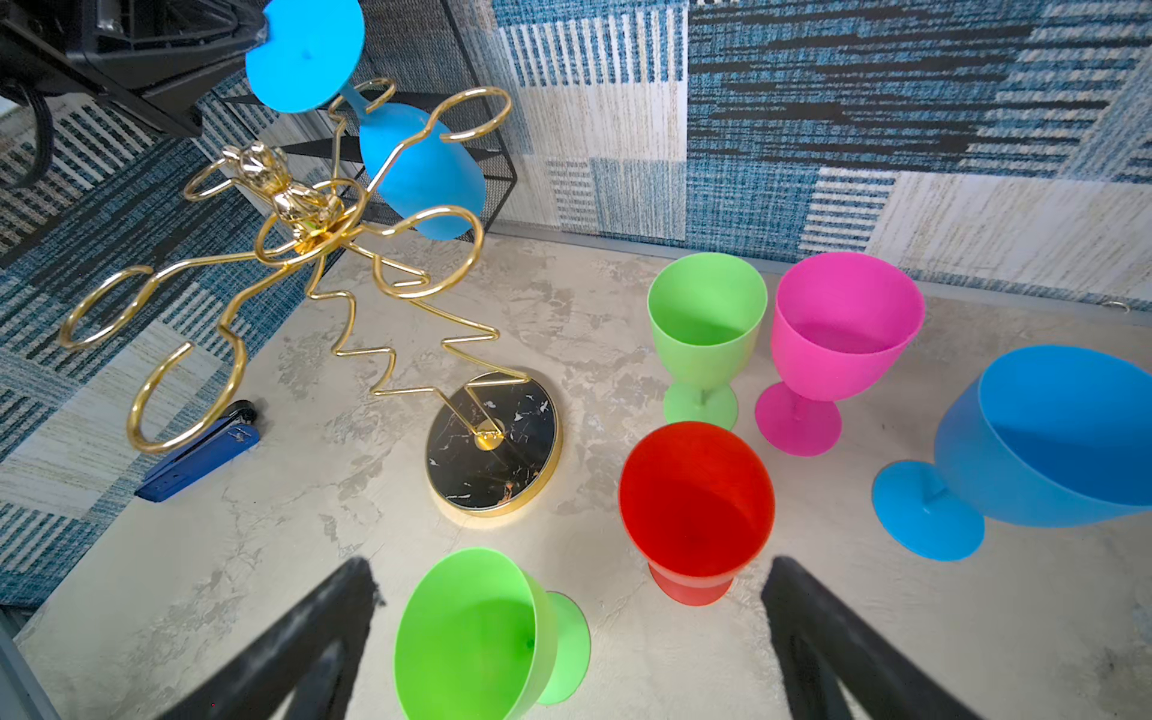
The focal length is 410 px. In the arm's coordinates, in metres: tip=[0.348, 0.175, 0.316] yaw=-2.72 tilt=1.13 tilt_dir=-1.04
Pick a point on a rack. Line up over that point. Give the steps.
Rack: at (493, 448)
Spot straight below the gripper: (651, 654)
Gap right in the image ≈ -0.145 m
Gap up in the image ≈ 0.173 m
Image right, in the arm's axes = (cos(yaw), sin(yaw)) = (cos(-2.72), sin(-2.72)) = (-0.912, -0.409)
Image up, in the arm's axes = (-sin(yaw), cos(yaw)) = (0.409, -0.912)
Move = gap right · image right + gap up · image up = -0.145 · (-0.912, -0.409) + 0.173 · (0.409, -0.912) = (0.203, -0.098) m
Target = tip + move = (0.348, 0.175) + (0.203, -0.098) = (0.551, 0.077) m
Distance to move = √(0.203² + (-0.098)²) = 0.225 m
Lined up already (within 0.02 m)? 0.225 ≥ 0.02, so no
